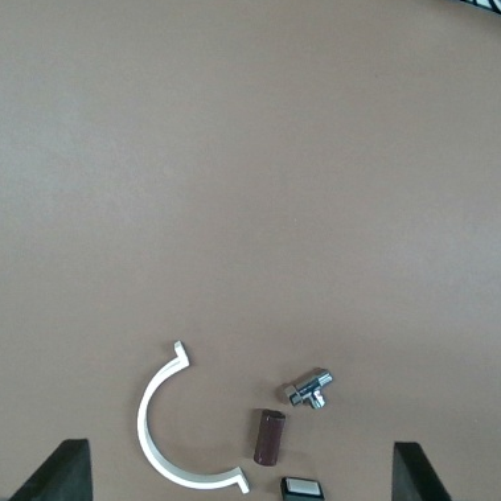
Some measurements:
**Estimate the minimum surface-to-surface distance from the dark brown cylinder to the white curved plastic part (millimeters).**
21

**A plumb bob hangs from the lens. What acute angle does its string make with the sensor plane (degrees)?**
85

